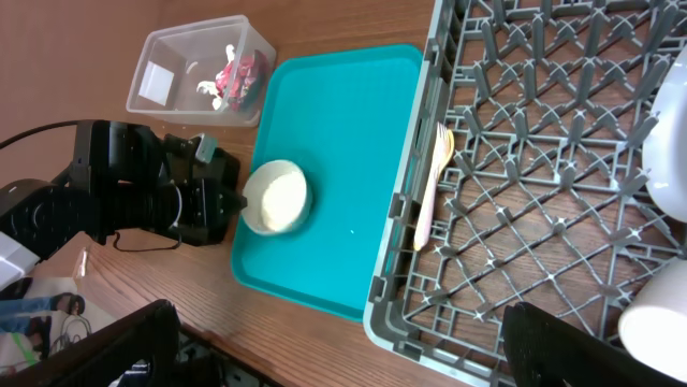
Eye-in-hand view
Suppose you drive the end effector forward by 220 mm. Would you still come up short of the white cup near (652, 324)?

no

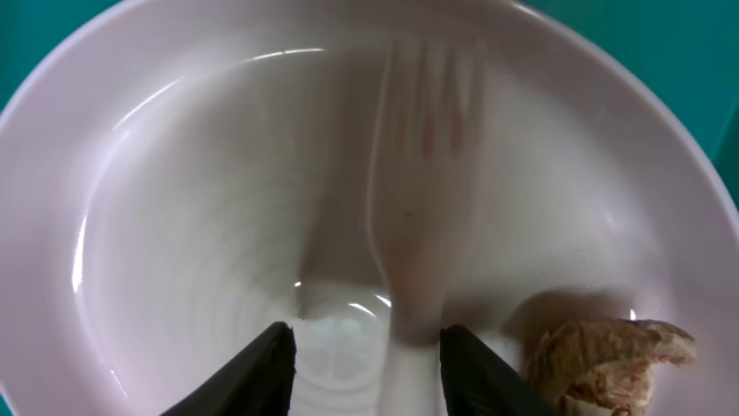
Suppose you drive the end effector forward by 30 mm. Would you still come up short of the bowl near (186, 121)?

no

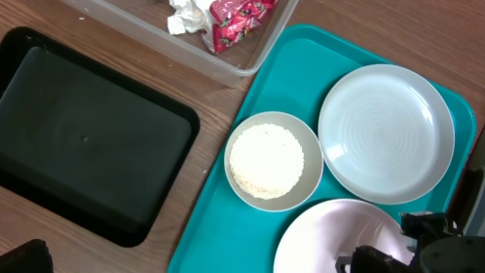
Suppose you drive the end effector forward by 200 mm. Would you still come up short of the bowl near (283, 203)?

yes

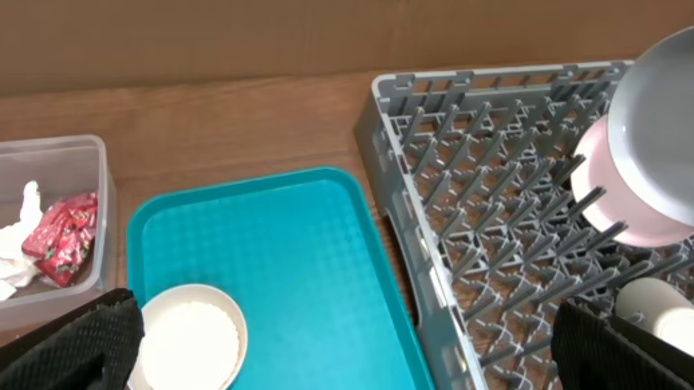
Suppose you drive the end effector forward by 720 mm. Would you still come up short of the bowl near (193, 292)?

no

